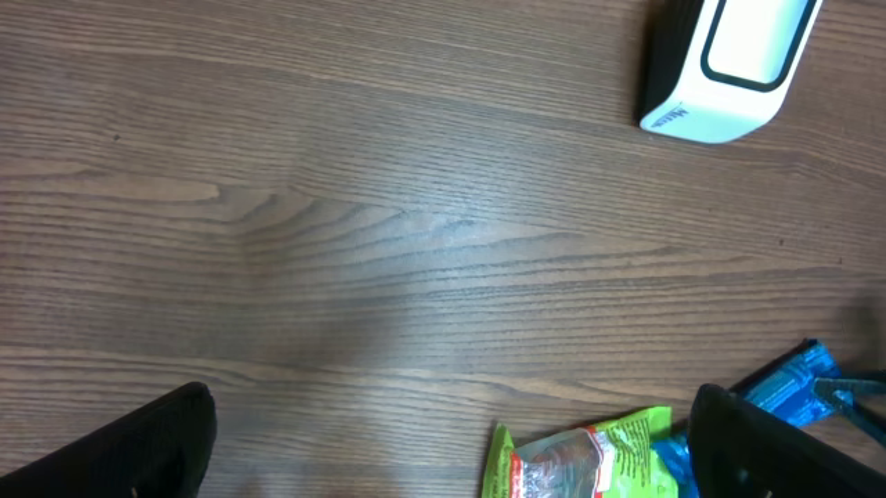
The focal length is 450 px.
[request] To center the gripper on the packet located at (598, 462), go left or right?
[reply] right
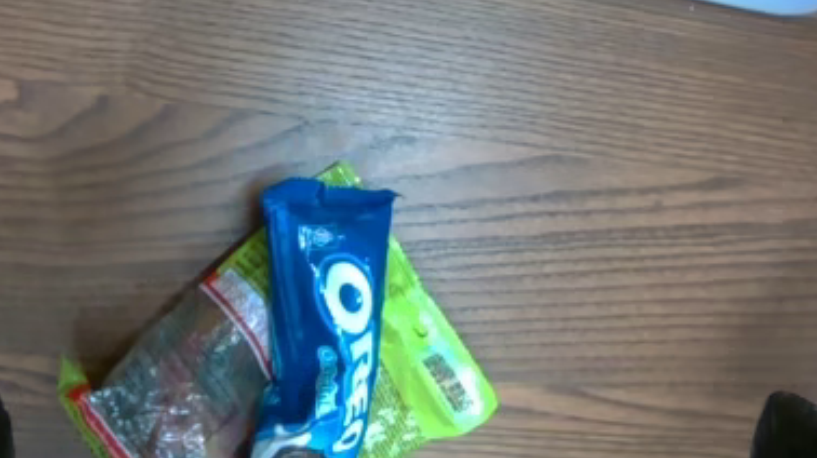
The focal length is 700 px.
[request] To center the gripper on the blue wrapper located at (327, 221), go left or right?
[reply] left
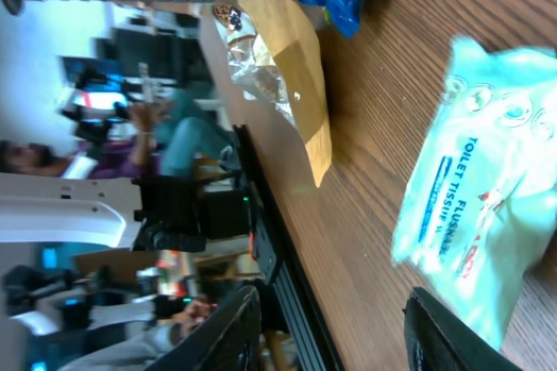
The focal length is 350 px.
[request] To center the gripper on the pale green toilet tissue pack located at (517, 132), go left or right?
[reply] right
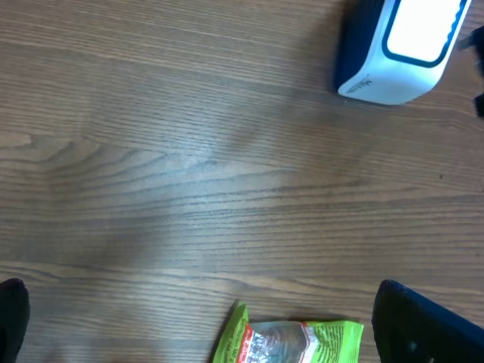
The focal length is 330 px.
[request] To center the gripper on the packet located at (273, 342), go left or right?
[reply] right
